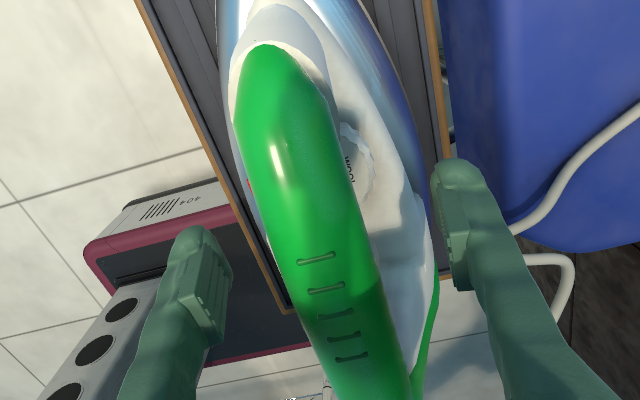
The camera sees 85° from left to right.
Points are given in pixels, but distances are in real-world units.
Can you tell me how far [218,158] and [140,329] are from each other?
1.538 feet

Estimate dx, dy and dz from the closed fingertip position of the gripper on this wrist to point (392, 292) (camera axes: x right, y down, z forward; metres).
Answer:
(0.034, 0.036, 0.039)

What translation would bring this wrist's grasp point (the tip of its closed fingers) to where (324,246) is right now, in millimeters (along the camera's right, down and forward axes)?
(-1, 2, -43)

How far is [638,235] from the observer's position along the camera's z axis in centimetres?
24.9

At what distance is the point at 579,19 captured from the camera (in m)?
0.185

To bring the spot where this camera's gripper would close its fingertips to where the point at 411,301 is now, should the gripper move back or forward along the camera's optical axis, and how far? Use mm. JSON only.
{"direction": "forward", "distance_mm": 36}

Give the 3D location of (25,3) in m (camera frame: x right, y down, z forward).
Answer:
(-0.565, -0.377, 0.671)

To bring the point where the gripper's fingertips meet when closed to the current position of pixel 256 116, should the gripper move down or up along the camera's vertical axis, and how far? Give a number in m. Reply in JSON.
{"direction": "up", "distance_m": 0.031}

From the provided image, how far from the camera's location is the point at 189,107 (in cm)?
20.7

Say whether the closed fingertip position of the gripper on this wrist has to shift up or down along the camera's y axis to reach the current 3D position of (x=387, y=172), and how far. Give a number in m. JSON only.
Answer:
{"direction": "up", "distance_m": 0.023}

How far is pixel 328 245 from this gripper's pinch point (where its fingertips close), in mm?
42

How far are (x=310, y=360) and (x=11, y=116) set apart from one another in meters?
1.036

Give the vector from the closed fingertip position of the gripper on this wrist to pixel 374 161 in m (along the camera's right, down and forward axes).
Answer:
(0.021, -0.026, 0.011)

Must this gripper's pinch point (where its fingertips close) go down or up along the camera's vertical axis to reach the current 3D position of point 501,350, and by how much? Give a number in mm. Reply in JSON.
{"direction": "down", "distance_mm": 18}

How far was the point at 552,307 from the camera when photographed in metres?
0.226

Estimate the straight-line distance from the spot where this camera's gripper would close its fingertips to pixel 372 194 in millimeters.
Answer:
39

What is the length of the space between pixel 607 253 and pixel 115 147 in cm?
95.5

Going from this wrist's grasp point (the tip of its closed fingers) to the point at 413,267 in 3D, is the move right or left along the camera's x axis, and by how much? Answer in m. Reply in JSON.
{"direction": "right", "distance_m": 0.047}

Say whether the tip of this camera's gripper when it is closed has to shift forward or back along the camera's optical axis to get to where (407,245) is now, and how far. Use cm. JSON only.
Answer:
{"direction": "forward", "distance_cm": 4.3}

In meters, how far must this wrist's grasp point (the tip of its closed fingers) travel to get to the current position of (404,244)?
0.060
